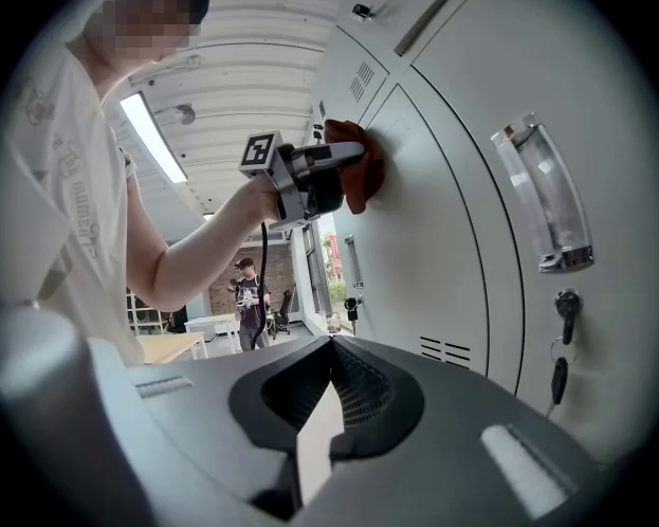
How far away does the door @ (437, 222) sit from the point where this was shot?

Depth: 5.4 in.

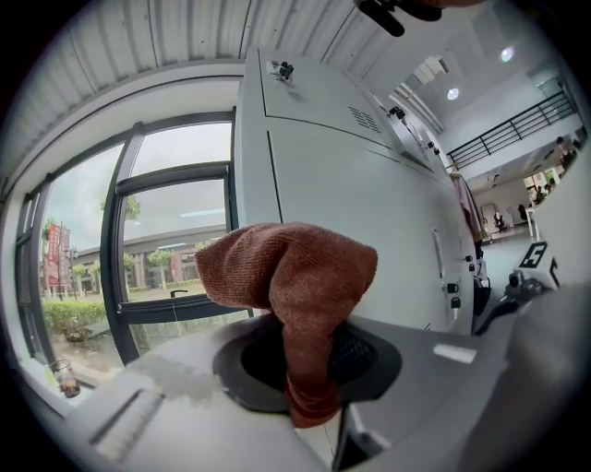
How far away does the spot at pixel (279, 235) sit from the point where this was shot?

Depth: 2.8 in.

